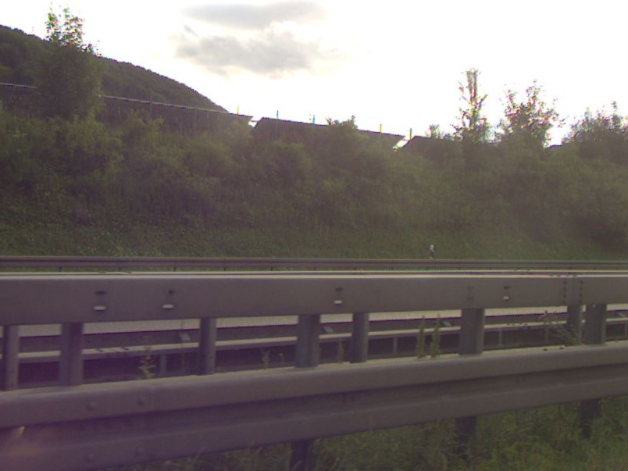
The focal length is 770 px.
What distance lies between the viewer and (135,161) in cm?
3126

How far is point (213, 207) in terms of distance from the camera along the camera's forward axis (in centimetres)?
3159

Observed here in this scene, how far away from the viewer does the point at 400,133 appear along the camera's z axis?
46.9 metres

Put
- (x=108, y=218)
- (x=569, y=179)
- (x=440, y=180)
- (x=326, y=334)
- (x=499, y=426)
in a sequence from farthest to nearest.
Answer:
1. (x=569, y=179)
2. (x=440, y=180)
3. (x=108, y=218)
4. (x=326, y=334)
5. (x=499, y=426)

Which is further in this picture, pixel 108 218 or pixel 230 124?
pixel 230 124

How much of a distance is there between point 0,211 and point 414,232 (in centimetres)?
2025

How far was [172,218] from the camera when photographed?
2997 centimetres

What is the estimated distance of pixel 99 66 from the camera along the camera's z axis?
32086 millimetres

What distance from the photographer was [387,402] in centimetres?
397

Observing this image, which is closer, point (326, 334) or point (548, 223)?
point (326, 334)

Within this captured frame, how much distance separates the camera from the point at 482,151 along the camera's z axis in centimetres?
4769

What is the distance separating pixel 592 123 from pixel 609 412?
5657 cm

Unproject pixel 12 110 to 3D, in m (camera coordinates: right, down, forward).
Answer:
(-12.62, -5.10, 30.78)

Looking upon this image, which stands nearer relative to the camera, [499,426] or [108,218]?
[499,426]

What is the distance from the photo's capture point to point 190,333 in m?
4.87

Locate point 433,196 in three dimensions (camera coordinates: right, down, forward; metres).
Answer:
(5.96, -1.94, 41.34)

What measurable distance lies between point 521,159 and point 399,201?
8.97 m

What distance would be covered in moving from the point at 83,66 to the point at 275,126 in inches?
568

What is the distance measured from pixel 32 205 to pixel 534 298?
2433 centimetres

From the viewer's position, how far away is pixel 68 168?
29432 millimetres

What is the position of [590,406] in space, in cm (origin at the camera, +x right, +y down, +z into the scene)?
(191, 117, 589)

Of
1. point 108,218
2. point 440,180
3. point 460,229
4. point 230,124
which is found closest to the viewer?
point 108,218

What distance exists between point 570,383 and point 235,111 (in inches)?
1463
